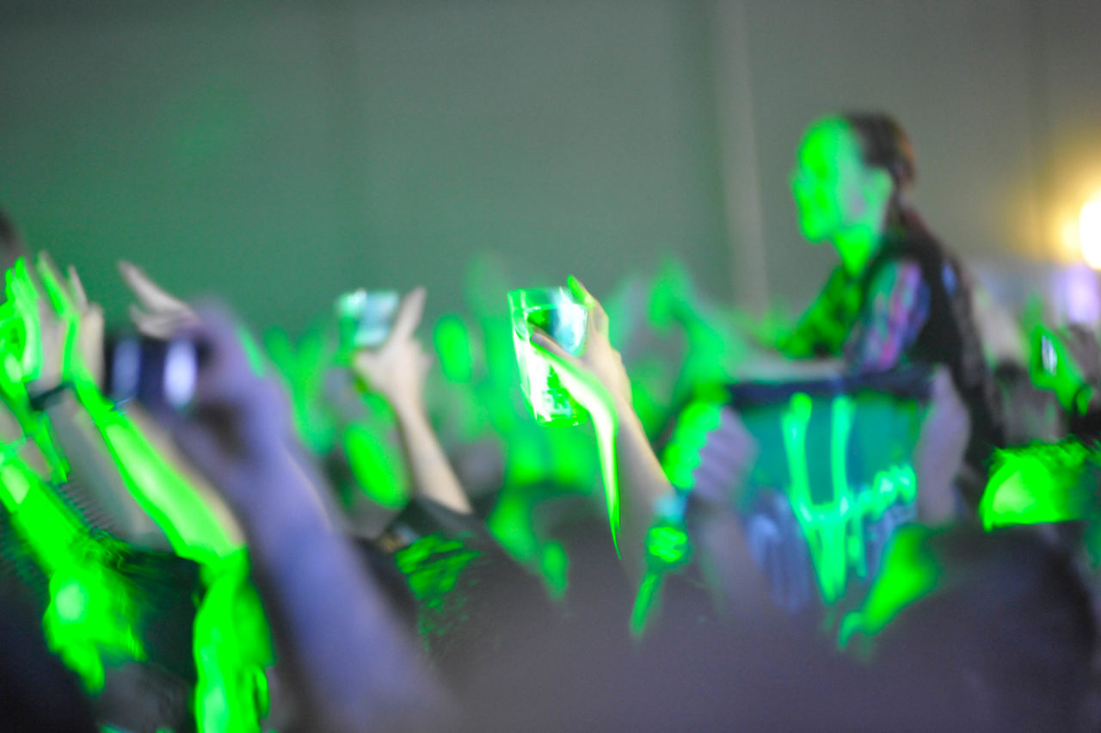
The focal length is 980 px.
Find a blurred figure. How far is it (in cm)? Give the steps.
Pixel: (887, 272)
Endpoints: (821, 120), (979, 493)
Size in the image = √((979 − 821)² + (493 − 120)²) = 405 px
True size ≈ 75.0 cm
Depth = focal length × true size ÷ size in the image = 980 × 75.0 ÷ 405 = 181.5 cm
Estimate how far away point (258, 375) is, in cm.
176.3
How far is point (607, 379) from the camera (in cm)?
156.6
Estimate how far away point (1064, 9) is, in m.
1.86
